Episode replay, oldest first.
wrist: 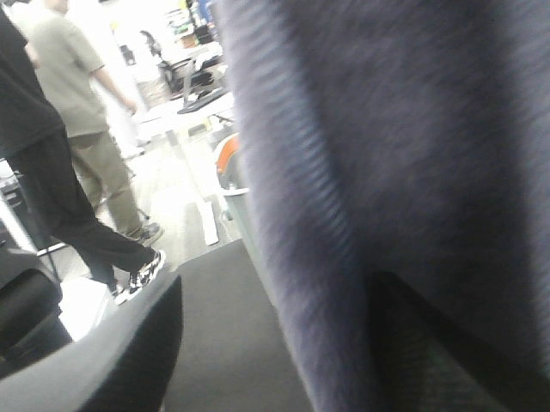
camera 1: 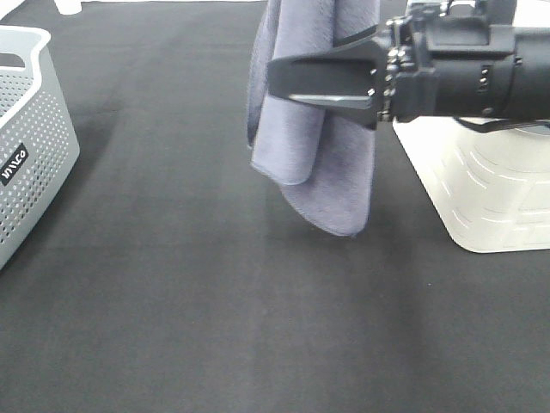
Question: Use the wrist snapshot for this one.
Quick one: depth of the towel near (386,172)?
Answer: 0.113 m

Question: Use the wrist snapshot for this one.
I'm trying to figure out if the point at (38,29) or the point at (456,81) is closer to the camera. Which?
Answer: The point at (456,81)

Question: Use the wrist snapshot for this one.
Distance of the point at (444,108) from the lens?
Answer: 0.107 m

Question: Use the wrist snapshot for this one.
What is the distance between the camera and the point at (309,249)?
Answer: 0.104 m

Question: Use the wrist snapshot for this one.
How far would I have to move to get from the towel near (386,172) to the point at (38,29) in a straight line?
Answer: 1.927 m

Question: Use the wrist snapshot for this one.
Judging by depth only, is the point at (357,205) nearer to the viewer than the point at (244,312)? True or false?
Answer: True

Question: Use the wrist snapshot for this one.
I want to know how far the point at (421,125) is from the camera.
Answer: 0.109 m

